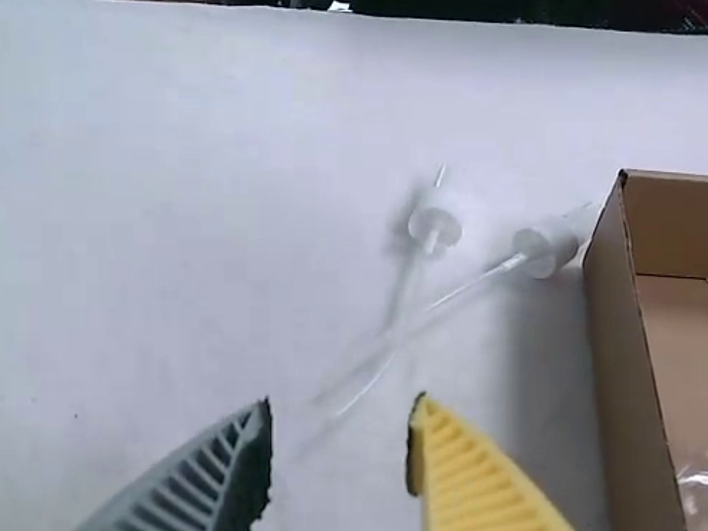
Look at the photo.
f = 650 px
how far apart the white table at column 114, row 254 and point column 418, row 250
A rough figure will do. 5 inches.
how far apart point column 39, row 303 and point column 470, row 215
A rough figure will do. 7 inches.
how far apart point column 648, row 194 and point column 119, row 345
A rough figure will do. 8 inches.
how far apart point column 208, row 59 and point column 332, row 170
A rough figure will do. 4 inches.
Tell me how far into the scene the white table at column 114, row 254 sits, measured from the camera. A rough figure will do. 10 inches.
Which of the two, point column 119, row 345 or point column 208, row 59, is further from the camera? Point column 208, row 59.
How far does the camera sit from point column 648, row 194? A rough figure will do. 9 inches.
Which is farther away in this picture, point column 470, row 215 or point column 39, row 303? Point column 470, row 215.
